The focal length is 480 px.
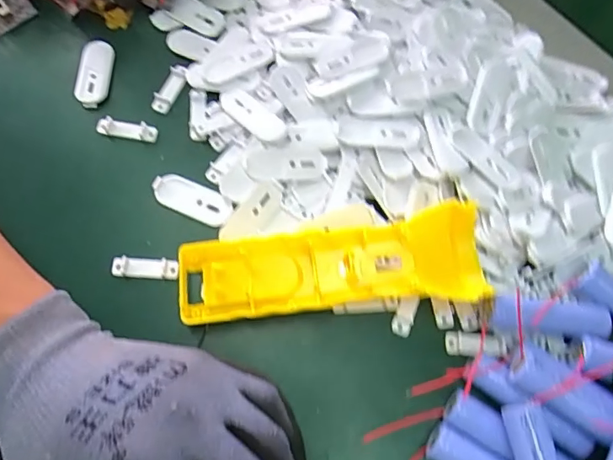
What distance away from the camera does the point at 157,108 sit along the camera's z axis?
31.3 centimetres

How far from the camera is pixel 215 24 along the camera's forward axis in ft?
1.087

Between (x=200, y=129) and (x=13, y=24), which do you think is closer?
(x=200, y=129)

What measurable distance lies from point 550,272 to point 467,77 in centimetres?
12.4

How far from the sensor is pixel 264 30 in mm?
317

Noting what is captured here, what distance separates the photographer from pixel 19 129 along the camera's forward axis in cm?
31.1

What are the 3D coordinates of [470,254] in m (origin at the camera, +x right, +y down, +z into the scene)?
(0.089, 0.013, 0.262)

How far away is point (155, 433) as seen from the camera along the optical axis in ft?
0.584

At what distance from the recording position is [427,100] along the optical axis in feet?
0.953

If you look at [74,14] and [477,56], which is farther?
[74,14]

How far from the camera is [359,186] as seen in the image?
289 mm

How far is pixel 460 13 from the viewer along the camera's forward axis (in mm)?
311

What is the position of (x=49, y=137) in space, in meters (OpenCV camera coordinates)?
(-0.165, -0.059, 0.310)

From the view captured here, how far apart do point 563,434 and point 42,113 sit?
13.79 inches

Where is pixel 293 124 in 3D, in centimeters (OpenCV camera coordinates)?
(-0.8, -6.5, 29.9)

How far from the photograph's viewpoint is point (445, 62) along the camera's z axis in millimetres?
296

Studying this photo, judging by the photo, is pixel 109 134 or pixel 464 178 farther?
pixel 109 134

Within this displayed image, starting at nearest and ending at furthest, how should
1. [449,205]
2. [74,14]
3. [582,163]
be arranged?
[449,205] → [582,163] → [74,14]

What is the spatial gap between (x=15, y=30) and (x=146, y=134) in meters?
0.126

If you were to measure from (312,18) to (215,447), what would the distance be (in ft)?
0.842

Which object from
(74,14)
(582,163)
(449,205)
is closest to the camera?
(449,205)

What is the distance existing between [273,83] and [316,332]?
0.508 feet

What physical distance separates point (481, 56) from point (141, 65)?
21.7 centimetres
